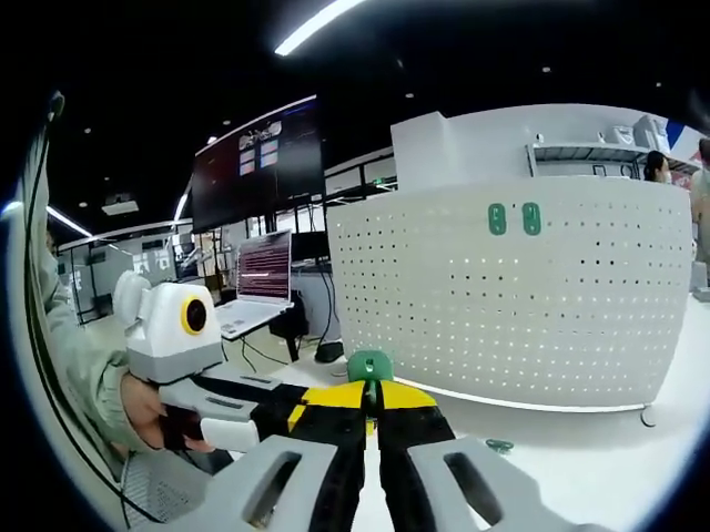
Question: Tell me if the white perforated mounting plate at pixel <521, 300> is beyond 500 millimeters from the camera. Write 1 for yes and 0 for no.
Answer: 0

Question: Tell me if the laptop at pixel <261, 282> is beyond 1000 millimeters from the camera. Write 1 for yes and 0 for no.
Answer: 0

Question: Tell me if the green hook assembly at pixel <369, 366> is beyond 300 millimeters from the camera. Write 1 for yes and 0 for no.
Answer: 0

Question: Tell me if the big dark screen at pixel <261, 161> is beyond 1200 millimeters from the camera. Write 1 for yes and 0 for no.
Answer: 0

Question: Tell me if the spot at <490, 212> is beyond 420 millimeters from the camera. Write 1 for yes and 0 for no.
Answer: 0

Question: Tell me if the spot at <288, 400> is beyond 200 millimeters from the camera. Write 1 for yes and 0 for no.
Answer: 0

